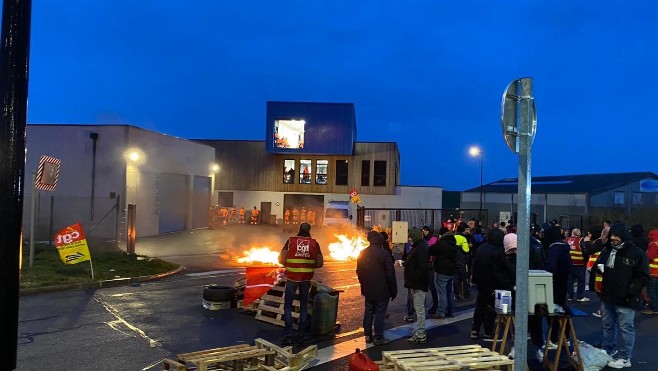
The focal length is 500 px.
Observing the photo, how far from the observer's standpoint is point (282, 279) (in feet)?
32.6

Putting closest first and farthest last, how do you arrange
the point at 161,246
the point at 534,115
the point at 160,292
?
the point at 534,115, the point at 160,292, the point at 161,246

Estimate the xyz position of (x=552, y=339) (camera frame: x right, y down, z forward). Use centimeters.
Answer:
(364, 251, 807)

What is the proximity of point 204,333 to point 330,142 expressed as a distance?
35.2m

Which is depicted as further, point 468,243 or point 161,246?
point 161,246

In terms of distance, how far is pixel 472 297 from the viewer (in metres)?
12.8

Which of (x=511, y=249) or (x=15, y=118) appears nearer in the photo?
(x=15, y=118)

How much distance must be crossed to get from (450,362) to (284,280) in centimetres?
470

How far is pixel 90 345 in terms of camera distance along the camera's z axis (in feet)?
25.8

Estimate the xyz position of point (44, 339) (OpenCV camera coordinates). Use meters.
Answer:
(-4.69, 2.54, 8.17)

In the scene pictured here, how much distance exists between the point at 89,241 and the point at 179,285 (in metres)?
9.89

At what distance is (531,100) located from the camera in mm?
4625

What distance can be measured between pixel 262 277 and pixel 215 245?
15516 millimetres

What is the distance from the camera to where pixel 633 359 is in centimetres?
750

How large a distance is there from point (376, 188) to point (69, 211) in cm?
2652

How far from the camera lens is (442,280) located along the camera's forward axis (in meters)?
10.0

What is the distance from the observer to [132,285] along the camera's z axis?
13.6m

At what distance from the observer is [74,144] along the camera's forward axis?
80.0ft

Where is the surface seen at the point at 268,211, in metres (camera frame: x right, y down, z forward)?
(-5.32, 2.29, 43.56)

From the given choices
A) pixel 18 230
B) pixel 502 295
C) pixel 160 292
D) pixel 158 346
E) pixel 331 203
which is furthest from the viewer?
pixel 331 203

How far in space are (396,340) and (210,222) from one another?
27905mm

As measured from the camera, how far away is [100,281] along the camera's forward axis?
43.6 feet

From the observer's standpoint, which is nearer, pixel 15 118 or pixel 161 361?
pixel 15 118
